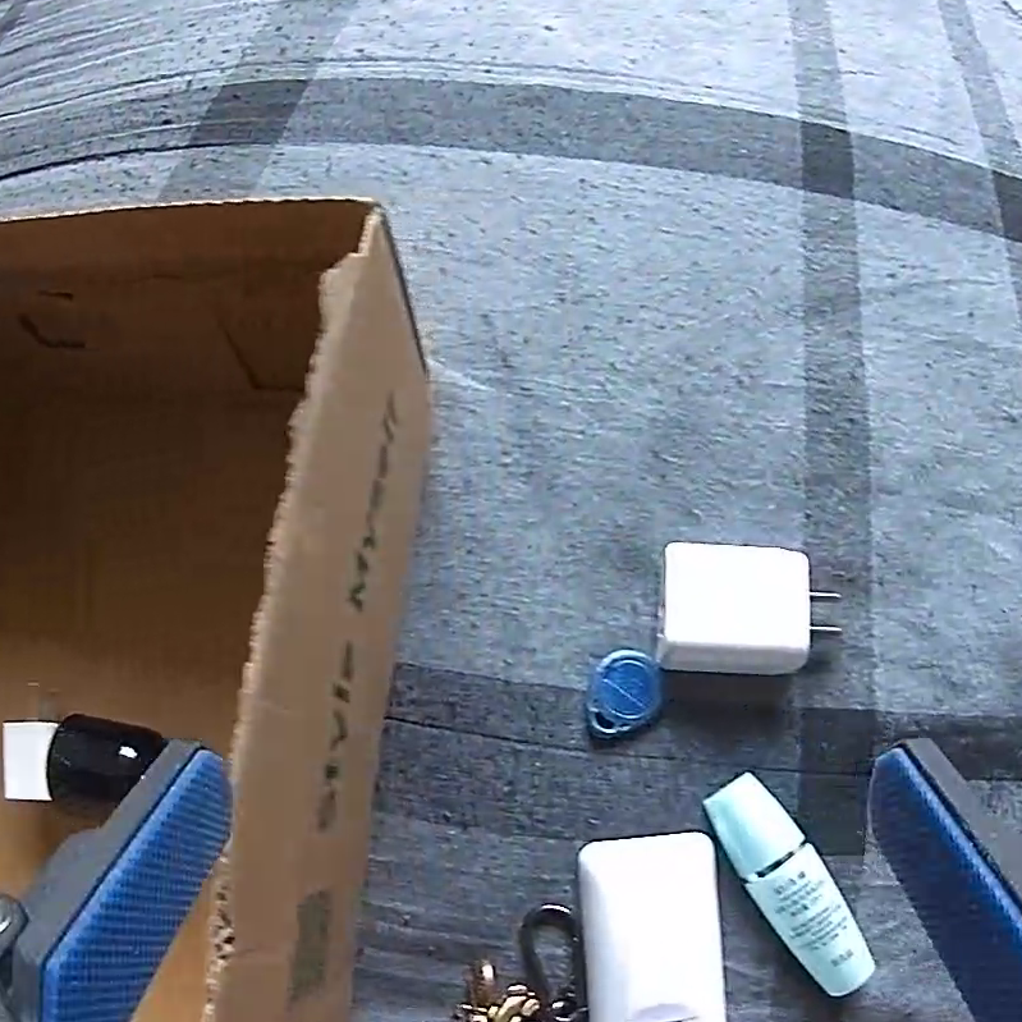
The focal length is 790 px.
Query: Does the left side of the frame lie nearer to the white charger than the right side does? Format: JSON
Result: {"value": "no"}
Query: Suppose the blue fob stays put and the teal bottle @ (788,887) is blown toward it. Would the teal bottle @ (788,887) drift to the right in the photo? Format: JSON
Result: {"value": "no"}
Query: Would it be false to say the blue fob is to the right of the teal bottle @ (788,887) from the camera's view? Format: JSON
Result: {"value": "yes"}
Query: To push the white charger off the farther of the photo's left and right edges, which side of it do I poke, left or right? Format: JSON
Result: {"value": "right"}
